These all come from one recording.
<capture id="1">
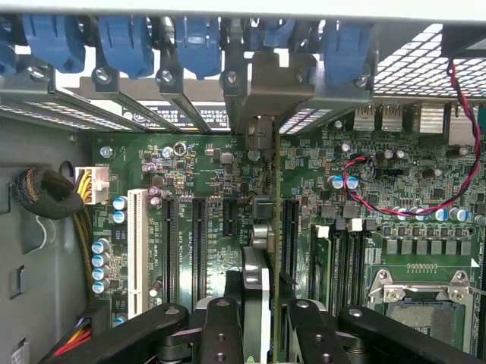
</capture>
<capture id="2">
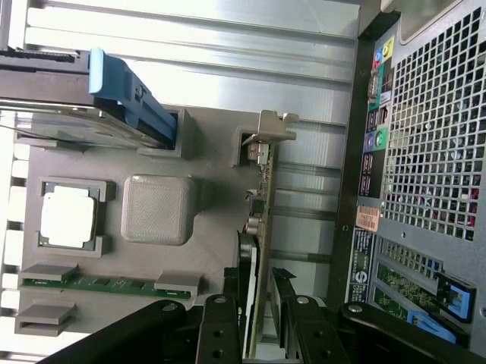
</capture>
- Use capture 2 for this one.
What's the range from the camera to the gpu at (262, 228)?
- 7.5 inches
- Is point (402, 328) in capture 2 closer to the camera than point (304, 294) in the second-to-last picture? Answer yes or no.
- yes
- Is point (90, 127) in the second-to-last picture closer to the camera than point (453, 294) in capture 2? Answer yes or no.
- no
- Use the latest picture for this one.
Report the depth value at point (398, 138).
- 7.8 inches
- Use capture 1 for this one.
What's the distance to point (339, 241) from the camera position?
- 8.1 inches
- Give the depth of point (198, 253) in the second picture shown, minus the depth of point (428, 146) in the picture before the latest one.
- 2.4 inches
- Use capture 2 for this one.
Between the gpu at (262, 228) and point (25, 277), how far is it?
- 7.7 inches
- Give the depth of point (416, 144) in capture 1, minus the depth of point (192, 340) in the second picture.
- 4.3 inches
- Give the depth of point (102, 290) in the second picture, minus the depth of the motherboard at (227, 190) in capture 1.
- 1.2 inches
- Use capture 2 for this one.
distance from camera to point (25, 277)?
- 9.3 inches
